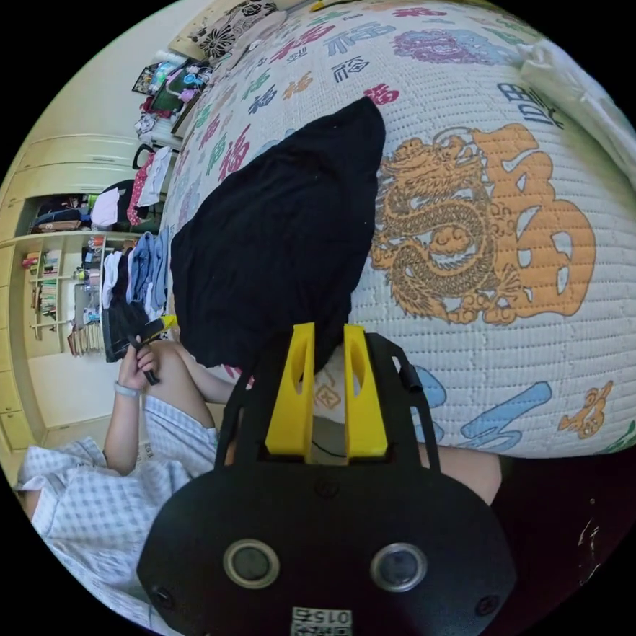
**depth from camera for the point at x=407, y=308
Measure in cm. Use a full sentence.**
The point at x=407, y=308 appears at a camera distance of 13.9cm.

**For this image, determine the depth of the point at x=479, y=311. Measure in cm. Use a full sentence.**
The point at x=479, y=311 has a depth from the camera of 10.8cm.

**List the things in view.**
A gripper, a black cloth, a patterned bed cover, a person, hanging clothes, shelves and cabinets.

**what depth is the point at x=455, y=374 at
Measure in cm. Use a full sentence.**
From the lens, the point at x=455, y=374 is about 11.6cm away.

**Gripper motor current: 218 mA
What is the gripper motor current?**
The gripper motor current is 218 mA.

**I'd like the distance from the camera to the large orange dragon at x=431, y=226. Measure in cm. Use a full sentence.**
The estimated depth of the large orange dragon at x=431, y=226 from the camera is 12.4cm.

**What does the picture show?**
A fisheye view of a yellow-jawed gripper near a black cloth on a patterned bed, with a person in checked clothes sitting beside it and shelves and hanging clothes behind.

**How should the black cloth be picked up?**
Pinch an edge and lift gently.

